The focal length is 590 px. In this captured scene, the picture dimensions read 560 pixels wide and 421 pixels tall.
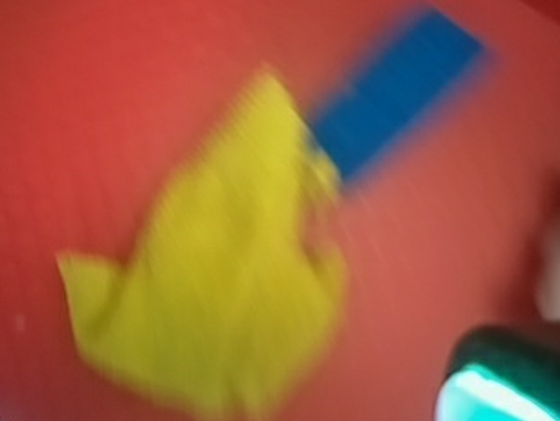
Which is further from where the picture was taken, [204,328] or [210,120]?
[210,120]

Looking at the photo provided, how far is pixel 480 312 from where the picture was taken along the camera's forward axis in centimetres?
19.1

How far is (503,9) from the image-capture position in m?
0.20

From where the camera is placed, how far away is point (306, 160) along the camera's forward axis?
0.522 ft

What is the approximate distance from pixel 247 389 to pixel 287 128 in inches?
2.63

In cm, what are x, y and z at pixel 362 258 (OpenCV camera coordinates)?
(2.6, 1.5, 18.8)

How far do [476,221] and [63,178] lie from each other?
0.13 metres

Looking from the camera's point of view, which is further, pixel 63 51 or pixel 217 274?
pixel 63 51

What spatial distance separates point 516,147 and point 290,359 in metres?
0.10

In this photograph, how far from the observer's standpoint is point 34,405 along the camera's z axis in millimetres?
176

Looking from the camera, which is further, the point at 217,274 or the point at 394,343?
the point at 394,343

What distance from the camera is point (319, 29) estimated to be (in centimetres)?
19.2

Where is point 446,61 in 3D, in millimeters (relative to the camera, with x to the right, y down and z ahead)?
(52, -46, 188)

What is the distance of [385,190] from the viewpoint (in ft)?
0.62

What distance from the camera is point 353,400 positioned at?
0.18 metres

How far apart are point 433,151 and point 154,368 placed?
0.360ft

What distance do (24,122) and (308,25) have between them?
9.7cm

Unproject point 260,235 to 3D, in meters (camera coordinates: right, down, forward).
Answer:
(-0.005, 0.006, 0.147)

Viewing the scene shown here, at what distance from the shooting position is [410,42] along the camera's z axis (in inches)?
7.34

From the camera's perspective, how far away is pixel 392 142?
182 millimetres

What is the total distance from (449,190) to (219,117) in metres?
0.08
